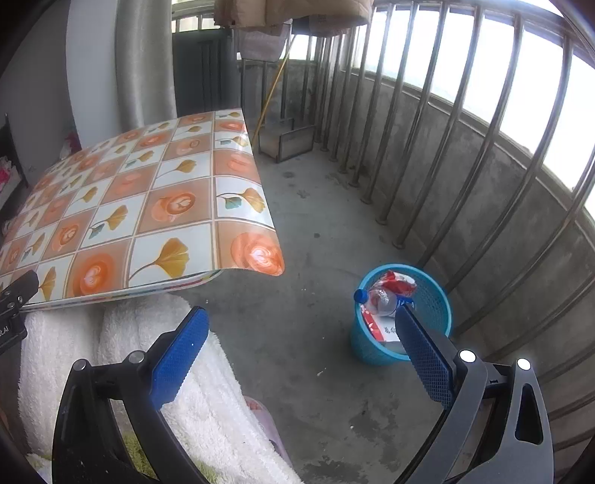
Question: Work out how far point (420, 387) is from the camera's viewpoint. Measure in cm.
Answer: 50.6 cm

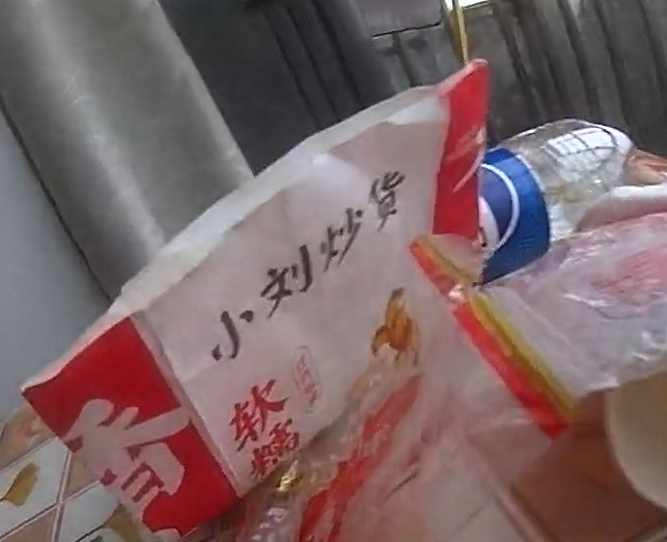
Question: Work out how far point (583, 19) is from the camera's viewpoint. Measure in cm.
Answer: 126.5 cm

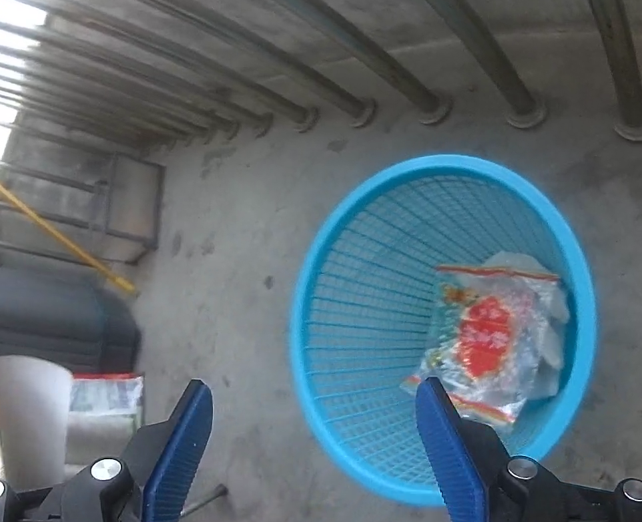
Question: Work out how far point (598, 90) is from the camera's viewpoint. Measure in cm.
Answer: 37.0 cm

